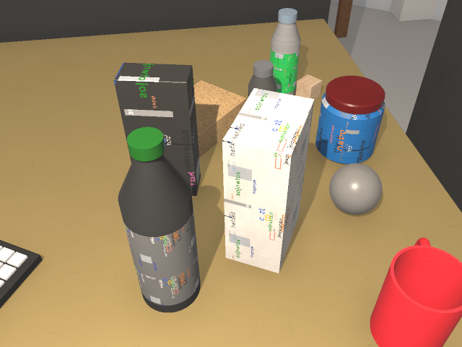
how far away is the box seen at (265,176) from the camera in this shot
Answer in a sentence.
It's about 437 mm away.
how far away is the mug seen at (426,286) from the camera in this shot
Answer in a sentence.
It's about 470 mm away.
how far away is the block seen at (309,87) from the camera in this shot
Answer in a sentence.
It's about 778 mm away.
how far away is the spot at pixel (268,32) from the camera in this shot
Answer in a sentence.
It's about 1004 mm away.
